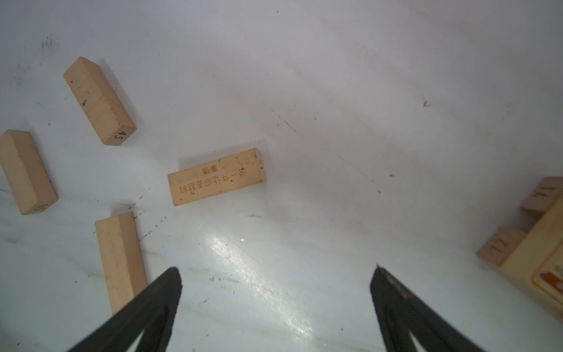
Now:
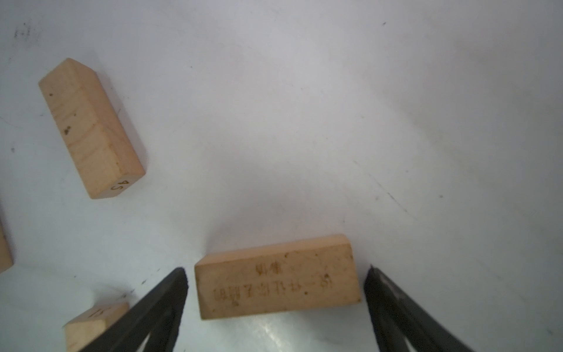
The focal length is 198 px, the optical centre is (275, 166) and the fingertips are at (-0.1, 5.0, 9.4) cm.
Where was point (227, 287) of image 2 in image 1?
[187, 184]
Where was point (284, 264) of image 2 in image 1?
[218, 166]
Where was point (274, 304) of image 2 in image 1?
[214, 190]
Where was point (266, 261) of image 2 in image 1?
[208, 166]
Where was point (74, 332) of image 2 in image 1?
[100, 225]
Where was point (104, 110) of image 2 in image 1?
[106, 88]
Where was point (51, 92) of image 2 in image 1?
[71, 80]
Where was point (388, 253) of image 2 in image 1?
[285, 157]
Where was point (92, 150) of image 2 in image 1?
[100, 113]
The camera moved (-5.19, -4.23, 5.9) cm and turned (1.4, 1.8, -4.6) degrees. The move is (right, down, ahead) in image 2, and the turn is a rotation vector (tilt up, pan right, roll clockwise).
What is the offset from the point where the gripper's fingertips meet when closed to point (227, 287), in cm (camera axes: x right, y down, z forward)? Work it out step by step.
Match in image 1: (187, 184)
Lens distortion: small
Corrected for the turn = (187, 184) rotated by (-1.4, -1.8, 4.6) degrees = (178, 182)
Shift in y = 182 - 287 = -105 px
Pixels from centre = 182 - 166 = 16 px
Depth = (focal length * move down - pixels from centre * move ahead) / shift = (198 * (-4.23) - 16 * 5.9) / (-105) = (-837.54 - 94.4) / (-105) = -931.94 / (-105) = 8.9 cm
Right of the camera: about -2.1 cm
Down from the camera: about 5.1 cm
From the fingertips = (right, down, depth) - fingertips = (-2.1, 5.1, 8.9) - (-0.1, 5.0, 9.4) = (-2.0, 0.1, -0.5) cm
Between the fingers? maybe
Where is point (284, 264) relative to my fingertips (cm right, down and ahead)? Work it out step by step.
Match in image 1: (218, 166)
Lens distortion: small
Corrected for the turn = (218, 166) rotated by (-1.4, -1.8, 4.6) degrees = (211, 166)
Shift in y = 166 - 264 = -98 px
Pixels from centre = 166 - 166 = 0 px
Depth = (focal length * move down - pixels from centre * move ahead) / shift = (198 * (-4.23) - 0 * 5.9) / (-98) = (-837.54 - 0) / (-98) = -837.54 / (-98) = 8.5 cm
Right of the camera: about 0.4 cm
Down from the camera: about 4.0 cm
From the fingertips = (right, down, depth) - fingertips = (0.4, 4.0, 8.5) - (-0.1, 5.0, 9.4) = (0.5, -1.0, -0.9) cm
Between the fingers? maybe
